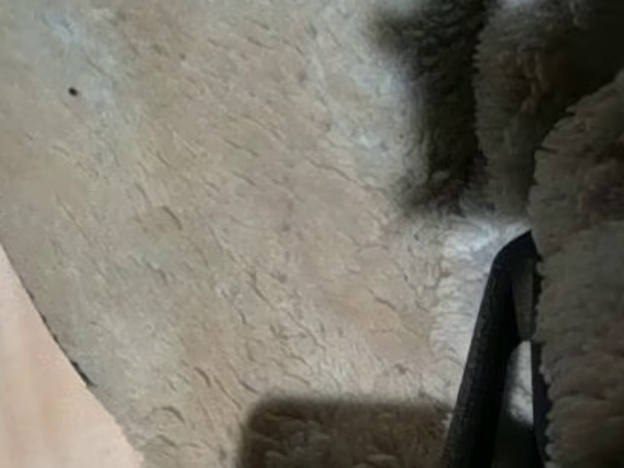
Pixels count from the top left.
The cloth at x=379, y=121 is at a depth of 14.2 centimetres.
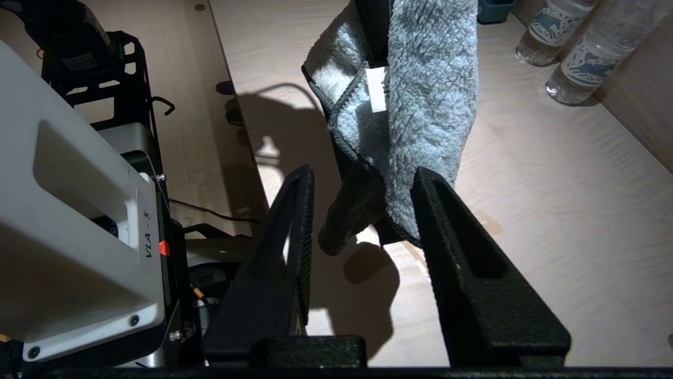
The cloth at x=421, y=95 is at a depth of 13.7 centimetres.
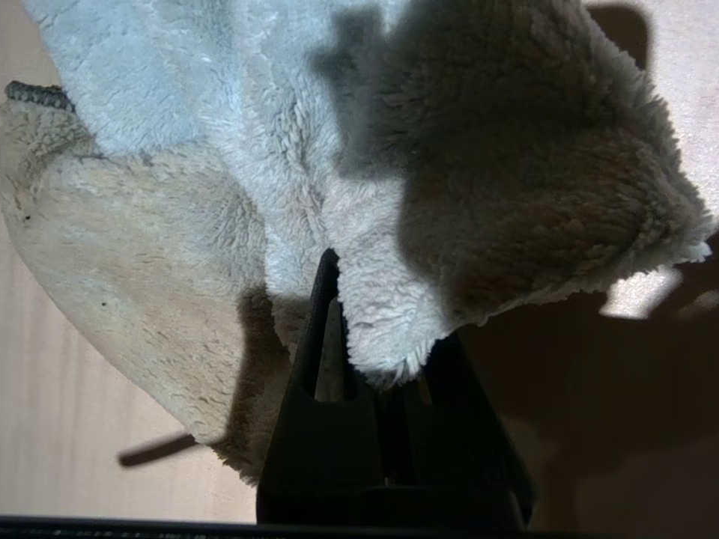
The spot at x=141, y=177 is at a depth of 13.9 centimetres.
